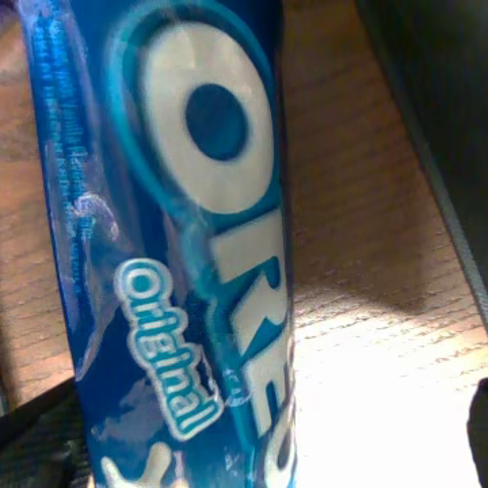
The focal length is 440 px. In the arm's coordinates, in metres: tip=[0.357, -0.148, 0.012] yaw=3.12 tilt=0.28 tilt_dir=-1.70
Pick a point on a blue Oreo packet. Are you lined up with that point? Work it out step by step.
Blue Oreo packet: at (153, 69)
Spot straight below the gripper: (277, 400)
Error right in the image ≈ -0.018 m
Error up in the image ≈ 0.064 m
Image right, in the arm's axes = (cos(yaw), sin(yaw)) = (cos(3.12), sin(3.12)) = (-1.000, 0.022)
Image up, in the arm's axes = (-sin(yaw), cos(yaw)) = (-0.022, -1.000)
Move = error right × image right + error up × image up = -0.018 × (-1.000, 0.022) + 0.064 × (-0.022, -1.000) = (0.017, -0.064) m
New position = tip + move = (0.357, -0.148) + (0.017, -0.064) = (0.374, -0.212) m
Distance to move = √(0.017² + (-0.064)²) = 0.066 m
Lined up (within 0.02 m)? 0.066 ≥ 0.02, so no
